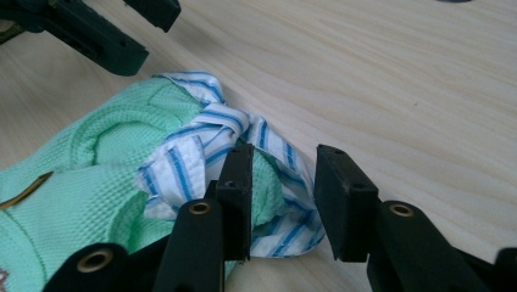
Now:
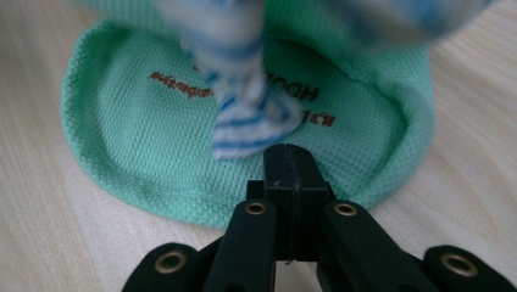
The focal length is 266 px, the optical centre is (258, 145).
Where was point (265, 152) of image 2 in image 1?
on the gripper
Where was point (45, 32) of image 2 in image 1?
out of view
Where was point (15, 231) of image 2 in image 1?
out of view
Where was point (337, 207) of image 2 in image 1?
on the gripper
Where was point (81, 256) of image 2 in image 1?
out of view
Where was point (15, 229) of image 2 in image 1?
out of view
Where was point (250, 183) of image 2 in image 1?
on the gripper
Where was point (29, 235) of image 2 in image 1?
out of view
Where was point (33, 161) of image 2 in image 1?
out of view
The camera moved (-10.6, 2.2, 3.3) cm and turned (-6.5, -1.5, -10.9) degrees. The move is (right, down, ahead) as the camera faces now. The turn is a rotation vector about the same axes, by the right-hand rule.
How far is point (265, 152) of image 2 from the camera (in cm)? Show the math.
Same point in image 1: it moves with the camera, so can't triangulate
Estimated depth ~ 9.3 cm
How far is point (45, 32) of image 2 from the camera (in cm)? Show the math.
Same point in image 1: out of view, so can't triangulate
Estimated depth ~ 16.9 cm
